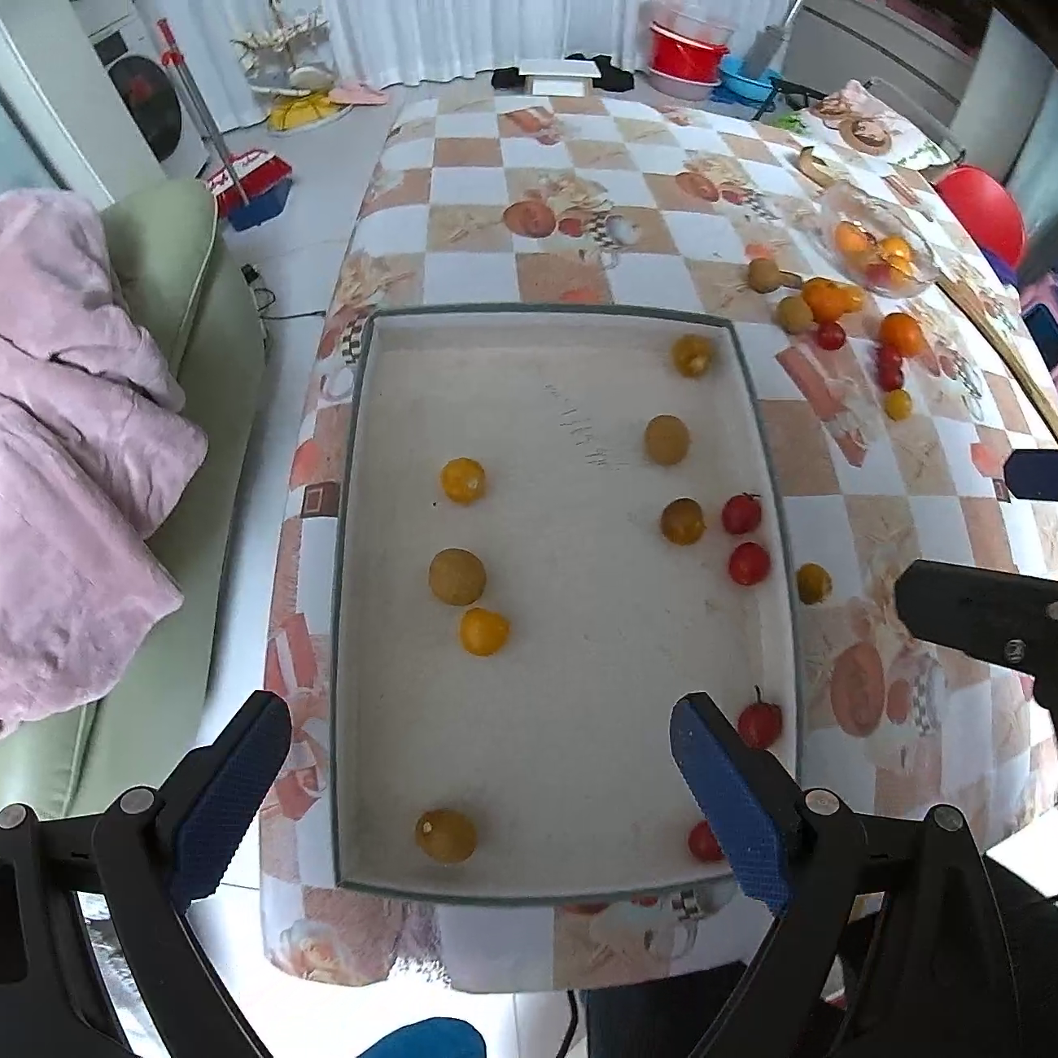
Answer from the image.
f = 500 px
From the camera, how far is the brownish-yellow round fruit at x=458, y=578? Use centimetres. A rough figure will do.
22 cm.
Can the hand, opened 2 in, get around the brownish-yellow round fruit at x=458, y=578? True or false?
True.
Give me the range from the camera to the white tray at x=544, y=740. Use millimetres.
Roughly 220 mm.
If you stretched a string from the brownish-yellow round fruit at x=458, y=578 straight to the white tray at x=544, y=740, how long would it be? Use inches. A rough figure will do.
~3 in
